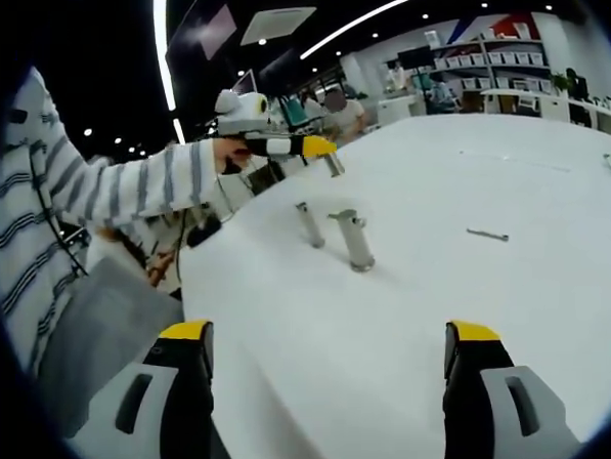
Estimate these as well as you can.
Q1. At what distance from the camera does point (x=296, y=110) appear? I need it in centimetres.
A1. Approximately 172.7 centimetres.

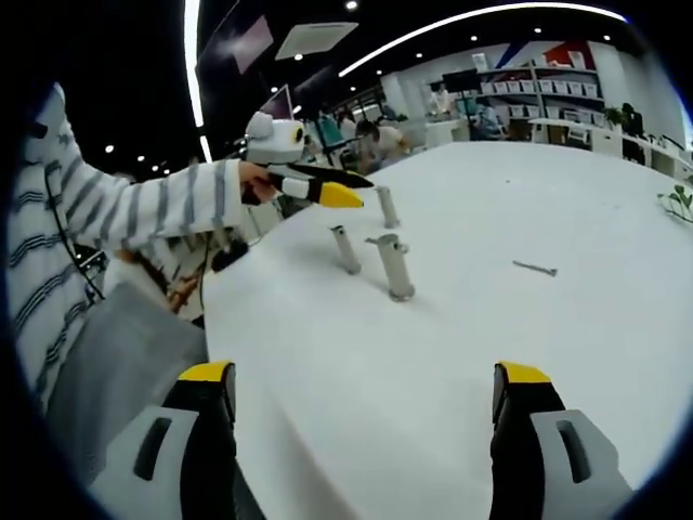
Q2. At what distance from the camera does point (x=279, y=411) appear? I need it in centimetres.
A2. Approximately 15.1 centimetres.

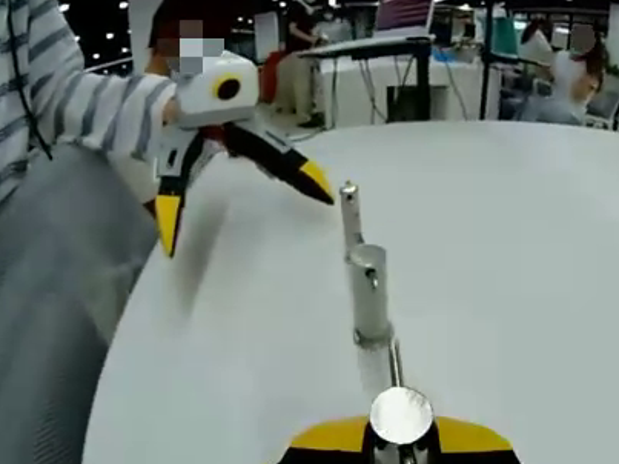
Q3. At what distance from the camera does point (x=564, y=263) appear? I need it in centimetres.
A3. Approximately 20.7 centimetres.

